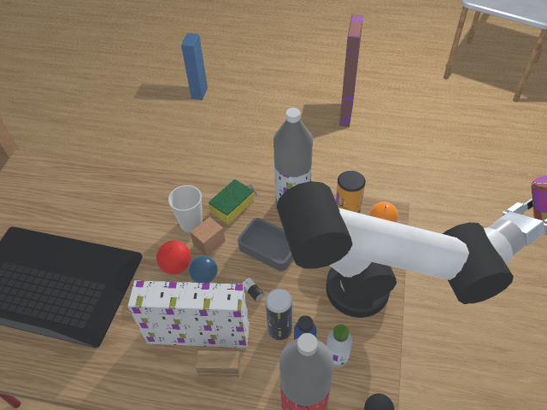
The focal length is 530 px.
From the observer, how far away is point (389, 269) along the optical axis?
42.11 inches

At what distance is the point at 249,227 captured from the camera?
1.28m

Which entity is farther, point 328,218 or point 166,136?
point 166,136

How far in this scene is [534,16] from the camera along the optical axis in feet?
8.04

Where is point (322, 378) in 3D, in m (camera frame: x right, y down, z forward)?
(0.077, 0.273, 0.828)

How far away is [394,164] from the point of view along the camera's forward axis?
2.52 m

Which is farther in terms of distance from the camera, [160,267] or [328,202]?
[160,267]

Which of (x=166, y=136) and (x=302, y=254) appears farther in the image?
(x=166, y=136)

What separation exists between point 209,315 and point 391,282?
1.228 feet

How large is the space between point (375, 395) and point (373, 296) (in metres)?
0.20

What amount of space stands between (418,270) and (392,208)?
30.4 centimetres

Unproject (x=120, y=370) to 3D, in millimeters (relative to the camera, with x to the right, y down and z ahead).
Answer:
(-316, 343, 1097)

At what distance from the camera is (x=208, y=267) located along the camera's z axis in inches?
46.24

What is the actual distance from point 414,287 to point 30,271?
143.3cm

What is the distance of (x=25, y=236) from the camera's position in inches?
51.34

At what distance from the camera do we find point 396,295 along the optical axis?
3.887 feet

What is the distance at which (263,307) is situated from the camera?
1.18m

